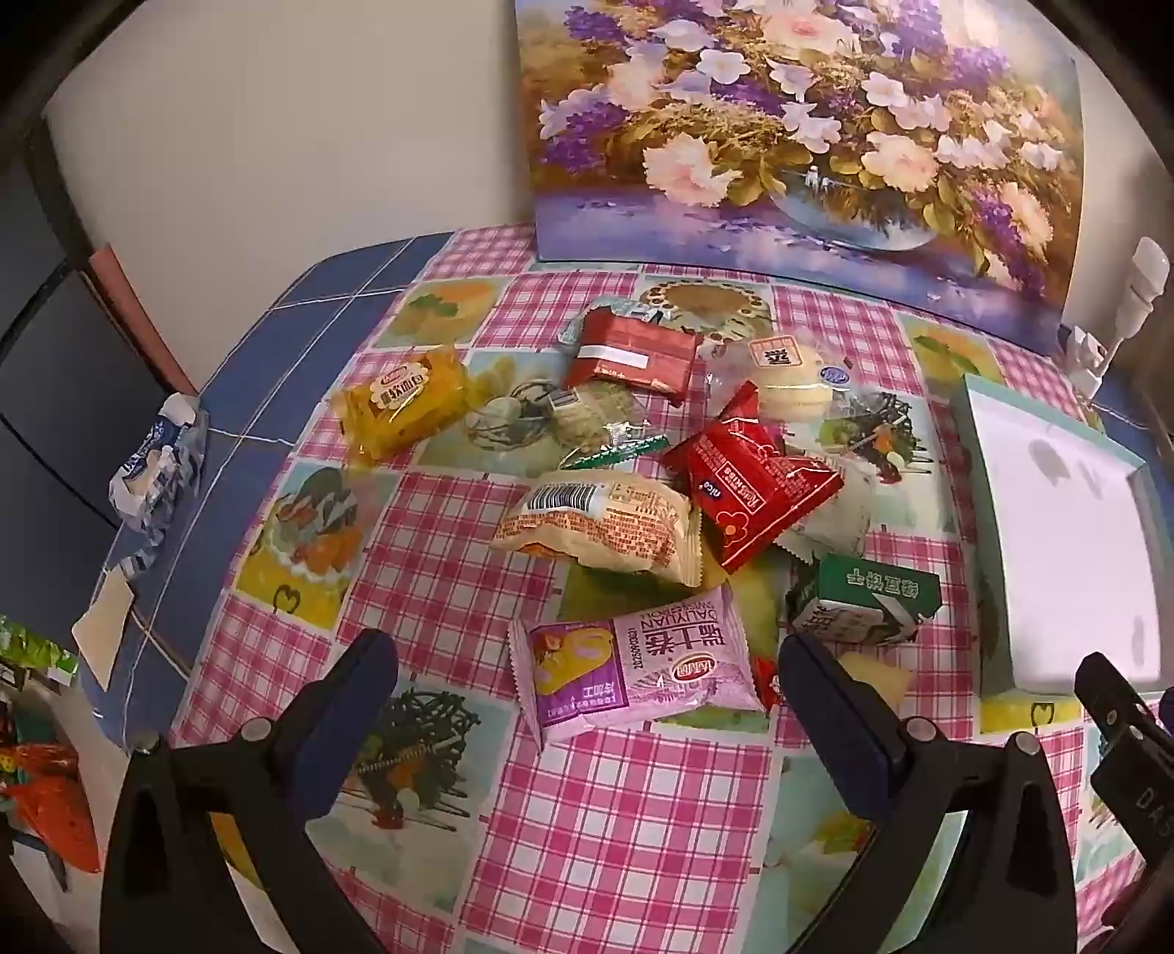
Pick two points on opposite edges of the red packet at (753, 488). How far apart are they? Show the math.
True size ~ 6.5 cm
Edges: (702, 430), (787, 527)
Apparent size = sqrt((787 - 702)**2 + (527 - 430)**2) = 129 px
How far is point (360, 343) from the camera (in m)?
0.386
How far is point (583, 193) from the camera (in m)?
0.351
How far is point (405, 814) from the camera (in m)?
0.172
